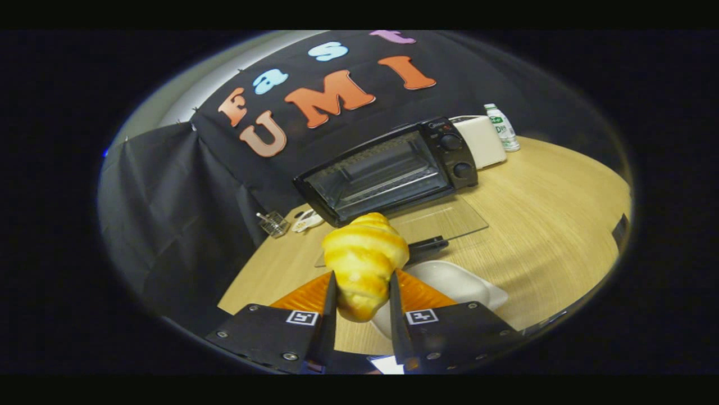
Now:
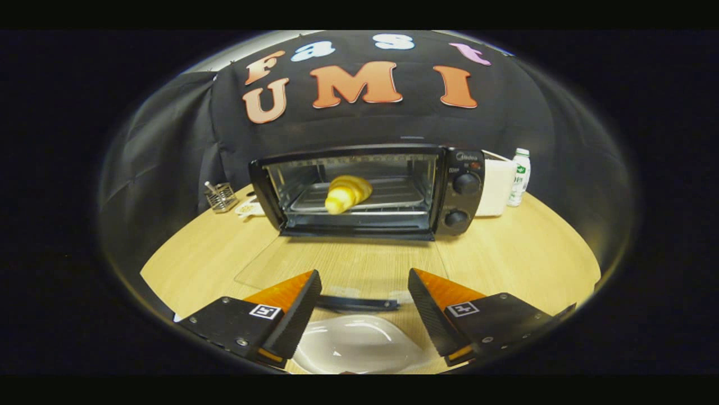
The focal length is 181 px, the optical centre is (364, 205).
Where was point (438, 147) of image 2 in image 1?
[415, 124]
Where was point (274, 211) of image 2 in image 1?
[327, 211]
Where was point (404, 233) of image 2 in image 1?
[429, 193]
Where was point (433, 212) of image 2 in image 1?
[442, 171]
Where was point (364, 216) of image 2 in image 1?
[395, 191]
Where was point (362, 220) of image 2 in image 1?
[395, 195]
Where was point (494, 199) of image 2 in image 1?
[488, 148]
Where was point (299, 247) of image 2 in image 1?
hidden
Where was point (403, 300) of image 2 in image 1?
[448, 235]
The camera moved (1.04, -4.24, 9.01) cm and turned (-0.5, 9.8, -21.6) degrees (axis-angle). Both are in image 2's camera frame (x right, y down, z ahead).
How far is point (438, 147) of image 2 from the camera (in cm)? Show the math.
Same point in image 1: (415, 124)
Lens distortion: too large to triangulate
Estimated depth ≈ 20.3 cm
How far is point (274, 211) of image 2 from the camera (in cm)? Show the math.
Same point in image 1: (327, 211)
Lens distortion: too large to triangulate
Estimated depth ≈ 31.1 cm
